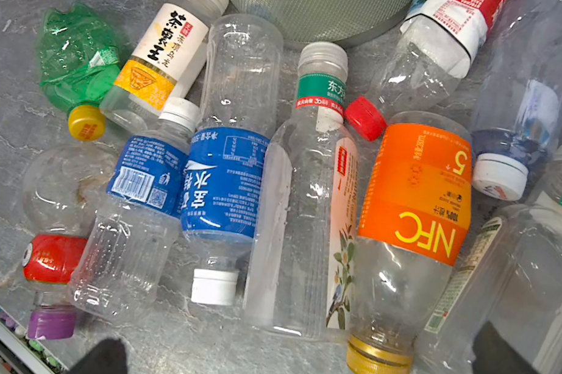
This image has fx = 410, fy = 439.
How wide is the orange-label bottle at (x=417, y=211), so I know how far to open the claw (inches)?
2.5

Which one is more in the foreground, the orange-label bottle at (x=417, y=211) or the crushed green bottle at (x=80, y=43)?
orange-label bottle

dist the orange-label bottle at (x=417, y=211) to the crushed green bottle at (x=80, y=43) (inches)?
14.5

